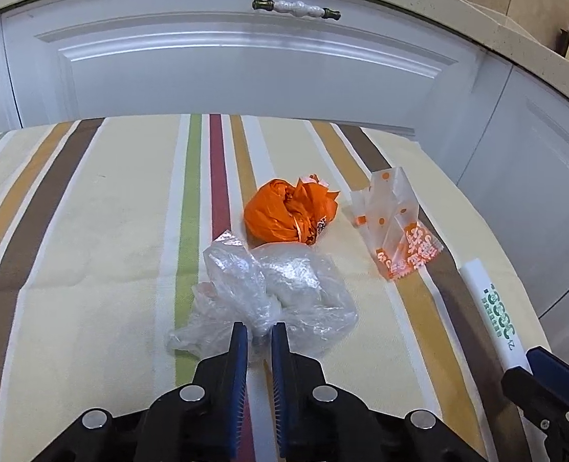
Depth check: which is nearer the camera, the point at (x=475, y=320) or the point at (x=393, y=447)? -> The point at (x=393, y=447), it seems.
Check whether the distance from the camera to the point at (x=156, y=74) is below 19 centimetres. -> No.
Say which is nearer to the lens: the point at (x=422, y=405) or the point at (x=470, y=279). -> The point at (x=422, y=405), by the look of it.
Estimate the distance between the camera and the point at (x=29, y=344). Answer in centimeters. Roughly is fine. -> Estimated at 12 centimetres.
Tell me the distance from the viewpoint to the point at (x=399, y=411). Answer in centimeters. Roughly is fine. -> 13 centimetres, roughly.
